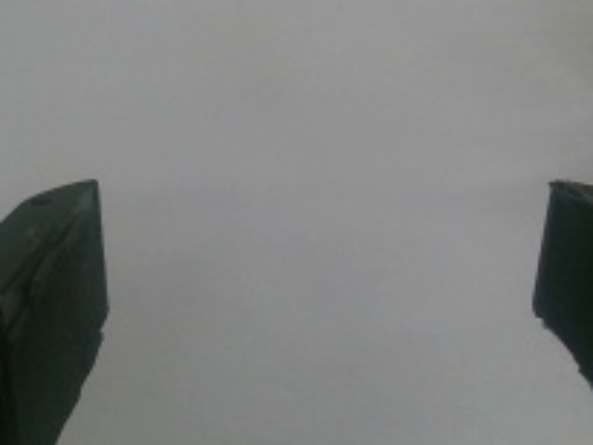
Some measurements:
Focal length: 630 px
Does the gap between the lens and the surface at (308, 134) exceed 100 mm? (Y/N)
Y

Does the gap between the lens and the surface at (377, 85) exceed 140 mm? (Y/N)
Y

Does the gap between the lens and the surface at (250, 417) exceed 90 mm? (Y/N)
Y

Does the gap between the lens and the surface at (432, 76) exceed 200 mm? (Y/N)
Y

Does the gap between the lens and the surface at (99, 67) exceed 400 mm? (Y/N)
N

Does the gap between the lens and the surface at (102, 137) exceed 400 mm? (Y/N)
N

